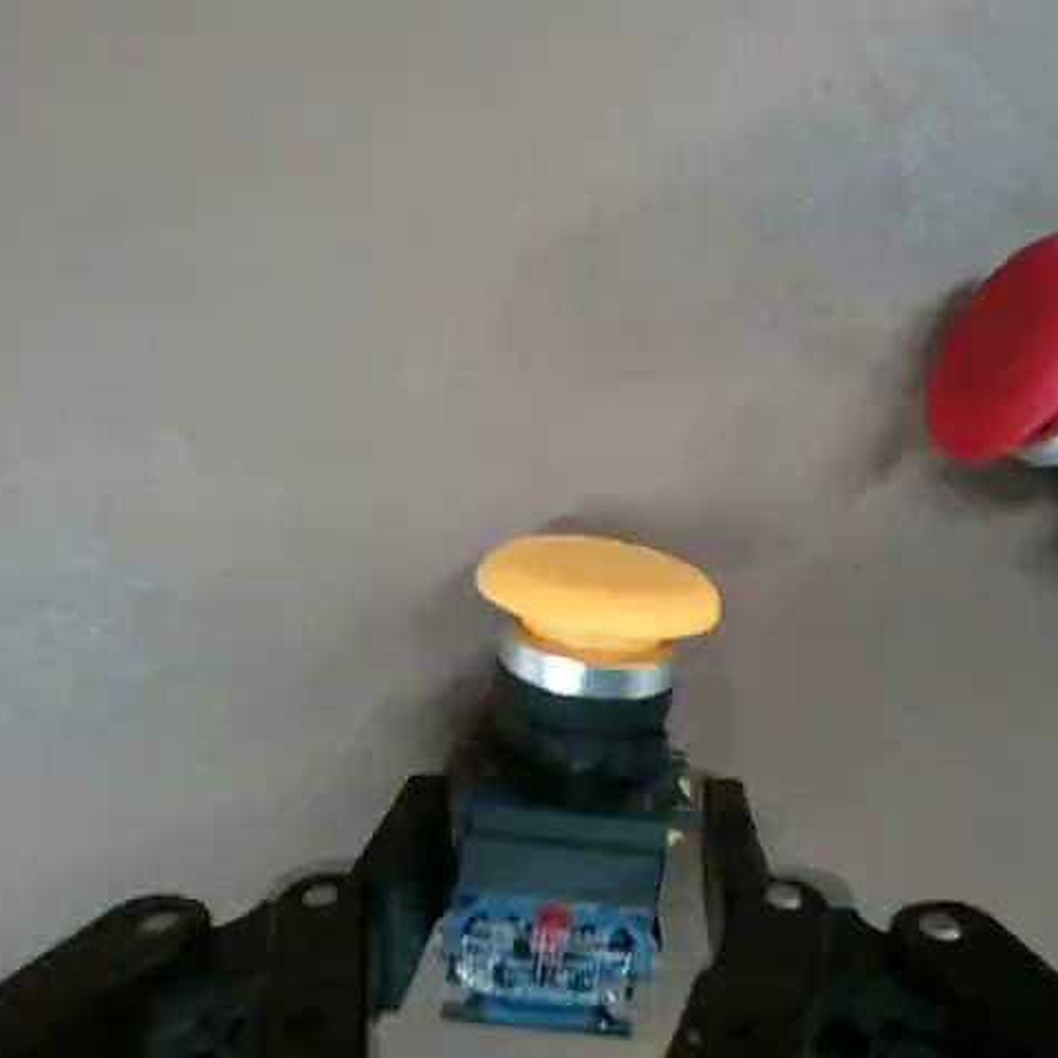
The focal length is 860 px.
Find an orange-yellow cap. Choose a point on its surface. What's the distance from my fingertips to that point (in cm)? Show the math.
Where the fingertips would meet: pixel (578, 818), depth ≈ 15.6 cm
Orange-yellow cap: pixel (602, 600), depth ≈ 12.5 cm
Forward = object depth − fingertip depth = 12.5 − 15.6 = -3.1 cm
Right of the fingertips ≈ 0.5 cm
Down from the fingertips ≈ -4.2 cm
Straight-line distance = √(forward² + right² + down²) = √((-3.1)² + 0.5² + (-4.2)²) = 5.2 cm
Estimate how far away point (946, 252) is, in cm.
14.7
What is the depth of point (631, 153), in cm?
14.2
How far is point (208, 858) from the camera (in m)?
0.160
